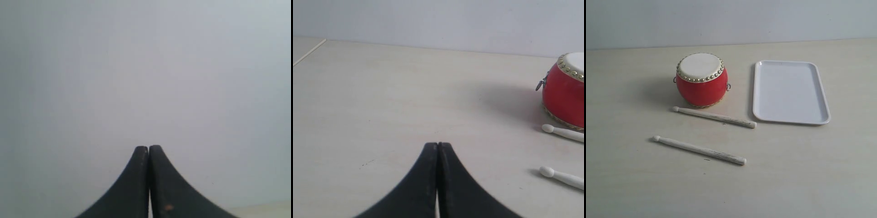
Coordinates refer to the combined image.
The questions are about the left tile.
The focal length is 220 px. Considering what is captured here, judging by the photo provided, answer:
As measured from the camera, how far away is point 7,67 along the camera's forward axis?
71.6 cm

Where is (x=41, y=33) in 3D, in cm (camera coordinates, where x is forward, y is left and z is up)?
(69.7, 31.9, 20.5)

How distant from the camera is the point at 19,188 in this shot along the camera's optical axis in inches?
29.04

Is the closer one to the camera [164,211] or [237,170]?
[164,211]

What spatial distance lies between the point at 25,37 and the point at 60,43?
0.11 metres

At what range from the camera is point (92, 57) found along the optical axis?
2.264ft

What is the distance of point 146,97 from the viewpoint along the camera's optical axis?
678mm

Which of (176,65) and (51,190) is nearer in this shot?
(176,65)

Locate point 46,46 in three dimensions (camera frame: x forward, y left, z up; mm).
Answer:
(699, 304, 165)

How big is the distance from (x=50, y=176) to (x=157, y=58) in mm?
504

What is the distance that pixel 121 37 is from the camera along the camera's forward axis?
2.225ft

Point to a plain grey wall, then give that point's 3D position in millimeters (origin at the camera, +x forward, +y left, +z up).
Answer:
(136, 68), at (678, 25, 97)

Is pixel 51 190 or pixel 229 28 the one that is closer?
pixel 229 28

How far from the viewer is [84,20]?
2.245 ft

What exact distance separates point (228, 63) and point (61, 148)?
1.878 ft

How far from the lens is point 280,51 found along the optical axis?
2.090 ft

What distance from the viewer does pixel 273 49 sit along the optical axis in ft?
2.10

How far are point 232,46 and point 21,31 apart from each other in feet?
2.10
